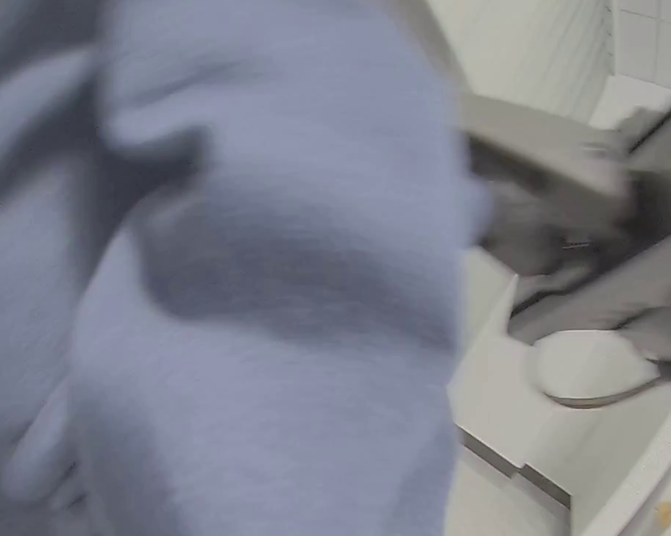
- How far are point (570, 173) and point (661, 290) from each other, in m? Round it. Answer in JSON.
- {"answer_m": 0.04}
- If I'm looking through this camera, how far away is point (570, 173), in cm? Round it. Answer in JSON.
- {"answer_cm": 9}
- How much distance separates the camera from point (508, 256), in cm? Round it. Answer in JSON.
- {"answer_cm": 13}
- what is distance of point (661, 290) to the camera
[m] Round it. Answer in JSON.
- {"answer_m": 0.09}
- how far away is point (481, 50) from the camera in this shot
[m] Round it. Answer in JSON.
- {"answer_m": 1.23}
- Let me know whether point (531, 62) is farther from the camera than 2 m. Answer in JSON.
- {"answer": false}
